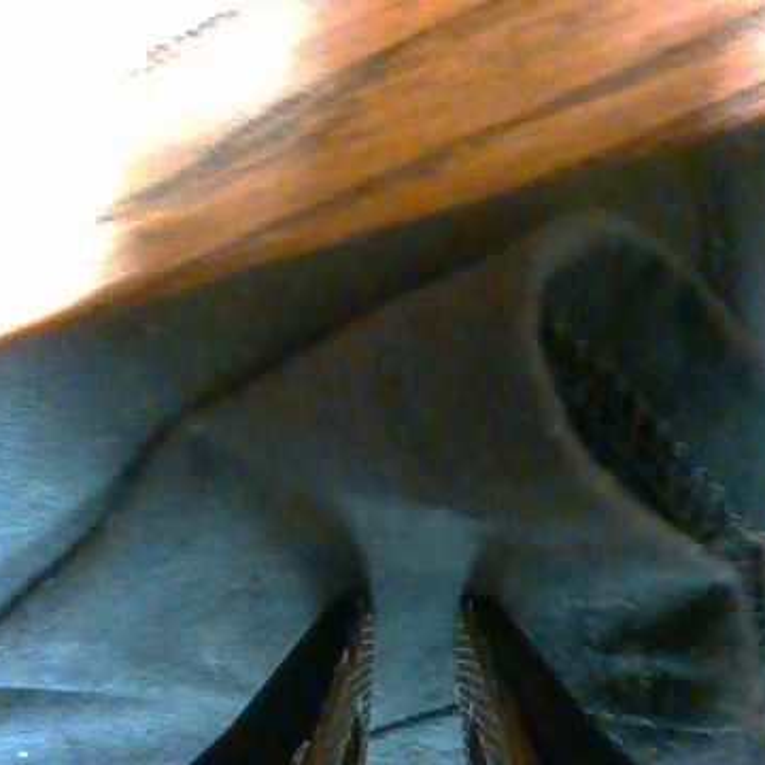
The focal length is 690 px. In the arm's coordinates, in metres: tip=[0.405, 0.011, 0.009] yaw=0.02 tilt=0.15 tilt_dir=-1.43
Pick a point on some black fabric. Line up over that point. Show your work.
Black fabric: at (47, 562)
Where the gripper would land: (410, 620)
Gap right in the picture ≈ -0.051 m
Gap up in the picture ≈ 0.006 m
Picture right, in the arm's axes = (cos(yaw), sin(yaw)) = (cos(0.02), sin(0.02)) = (1.000, 0.020)
Picture up, in the arm's axes = (-sin(yaw), cos(yaw)) = (-0.020, 1.000)
Move = gap right × picture right + gap up × picture up = -0.051 × (1.000, 0.020) + 0.006 × (-0.020, 1.000) = (-0.051, 0.005) m
New position = tip + move = (0.405, 0.011) + (-0.051, 0.005) = (0.354, 0.016) m
Distance to move = √((-0.051)² + 0.005²) = 0.051 m
Lined up before moving (within 0.02 m)? 0.051 ≥ 0.02, so no
